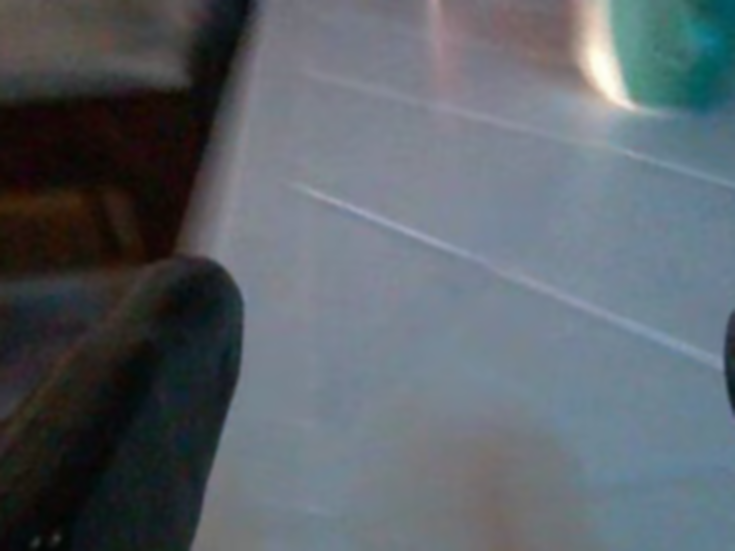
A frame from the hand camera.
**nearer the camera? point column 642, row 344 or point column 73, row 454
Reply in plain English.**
Comparing how far point column 642, row 344 and point column 73, row 454 are from the camera, the nearer is point column 73, row 454.

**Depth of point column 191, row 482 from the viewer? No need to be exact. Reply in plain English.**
Relative to the camera, point column 191, row 482 sits at a depth of 3 inches.

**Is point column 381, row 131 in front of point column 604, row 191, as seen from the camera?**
Nope.

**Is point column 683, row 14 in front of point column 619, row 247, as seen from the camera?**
Nope.

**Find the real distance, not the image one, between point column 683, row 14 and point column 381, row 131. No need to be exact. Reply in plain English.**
Going straight from point column 683, row 14 to point column 381, row 131 covers 6 inches.

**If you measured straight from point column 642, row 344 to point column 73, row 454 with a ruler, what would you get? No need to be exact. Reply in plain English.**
Point column 642, row 344 and point column 73, row 454 are 7 inches apart.

